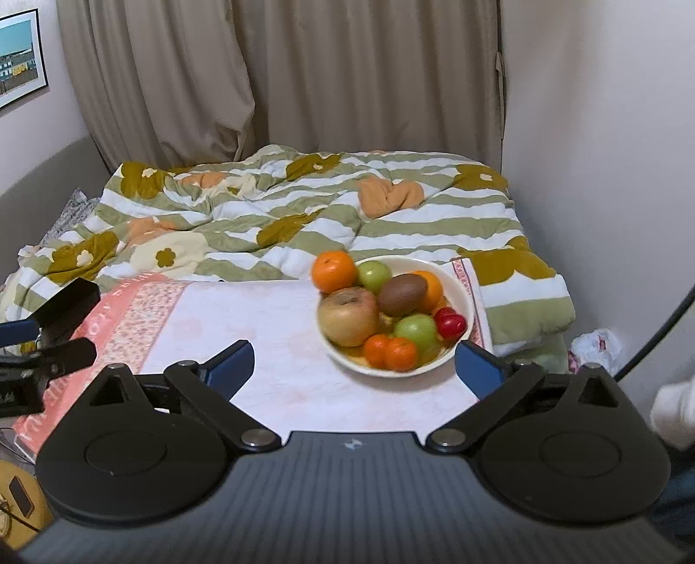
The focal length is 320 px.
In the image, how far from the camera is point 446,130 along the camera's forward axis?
4.618ft

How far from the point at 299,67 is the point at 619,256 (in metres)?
1.39

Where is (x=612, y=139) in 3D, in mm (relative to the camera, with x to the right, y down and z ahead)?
(612, -299, 531)

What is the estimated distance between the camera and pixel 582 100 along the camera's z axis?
61.4 cm

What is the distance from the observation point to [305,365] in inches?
15.00

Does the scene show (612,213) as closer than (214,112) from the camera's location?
Yes

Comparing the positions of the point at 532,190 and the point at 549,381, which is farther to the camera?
the point at 532,190

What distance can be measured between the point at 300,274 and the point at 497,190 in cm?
70.2

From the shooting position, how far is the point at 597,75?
51.4 cm

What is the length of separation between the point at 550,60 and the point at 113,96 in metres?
1.93

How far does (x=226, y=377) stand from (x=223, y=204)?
106.2 centimetres

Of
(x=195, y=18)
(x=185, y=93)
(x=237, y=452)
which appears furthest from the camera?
(x=185, y=93)

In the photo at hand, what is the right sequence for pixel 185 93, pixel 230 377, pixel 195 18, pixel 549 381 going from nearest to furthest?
pixel 549 381
pixel 230 377
pixel 195 18
pixel 185 93

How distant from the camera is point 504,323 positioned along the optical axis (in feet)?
1.79

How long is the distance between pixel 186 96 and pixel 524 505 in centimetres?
163.2

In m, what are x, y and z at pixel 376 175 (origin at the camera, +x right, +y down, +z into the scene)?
(0.087, -0.313, 1.083)

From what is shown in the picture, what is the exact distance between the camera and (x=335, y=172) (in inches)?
47.30

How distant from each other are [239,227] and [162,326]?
56.0cm

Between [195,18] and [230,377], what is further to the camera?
[195,18]

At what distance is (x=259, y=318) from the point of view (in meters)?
0.45

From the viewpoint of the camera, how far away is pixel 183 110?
49.19 inches

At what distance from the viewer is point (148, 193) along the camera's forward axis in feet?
3.51

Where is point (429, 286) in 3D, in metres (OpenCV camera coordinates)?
(0.097, 0.025, 0.396)
